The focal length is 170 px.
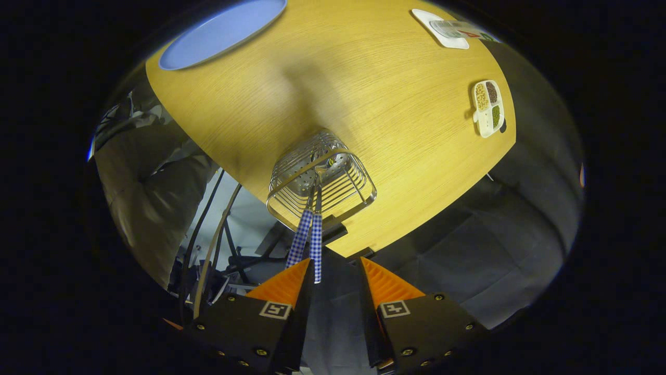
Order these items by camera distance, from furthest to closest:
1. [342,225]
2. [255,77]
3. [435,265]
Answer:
1. [435,265]
2. [342,225]
3. [255,77]

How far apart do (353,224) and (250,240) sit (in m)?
1.26

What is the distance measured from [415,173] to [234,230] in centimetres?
137.2

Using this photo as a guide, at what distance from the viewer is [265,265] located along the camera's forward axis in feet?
2.44

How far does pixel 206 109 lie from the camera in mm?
158

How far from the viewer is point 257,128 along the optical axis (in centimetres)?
20.3

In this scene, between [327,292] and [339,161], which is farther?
[327,292]

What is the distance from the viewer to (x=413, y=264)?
0.57 m

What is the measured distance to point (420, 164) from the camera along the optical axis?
11.36 inches

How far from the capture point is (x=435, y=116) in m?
0.23

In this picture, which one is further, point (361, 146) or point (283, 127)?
point (361, 146)

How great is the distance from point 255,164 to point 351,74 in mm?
206

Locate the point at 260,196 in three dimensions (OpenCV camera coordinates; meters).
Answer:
(-0.131, 0.004, 0.272)

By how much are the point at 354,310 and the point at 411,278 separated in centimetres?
28.6

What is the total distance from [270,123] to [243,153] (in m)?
0.07

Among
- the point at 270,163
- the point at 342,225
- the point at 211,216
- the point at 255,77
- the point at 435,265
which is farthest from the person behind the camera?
the point at 211,216

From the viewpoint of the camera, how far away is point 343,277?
0.67 m

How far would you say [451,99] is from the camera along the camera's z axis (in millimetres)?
207

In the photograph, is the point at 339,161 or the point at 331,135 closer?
the point at 331,135

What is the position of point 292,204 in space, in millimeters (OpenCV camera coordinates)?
(-78, 21, 295)

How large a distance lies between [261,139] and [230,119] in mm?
62

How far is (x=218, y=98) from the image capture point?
6.08 inches

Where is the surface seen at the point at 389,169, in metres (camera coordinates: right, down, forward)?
(0.093, -0.051, 0.286)
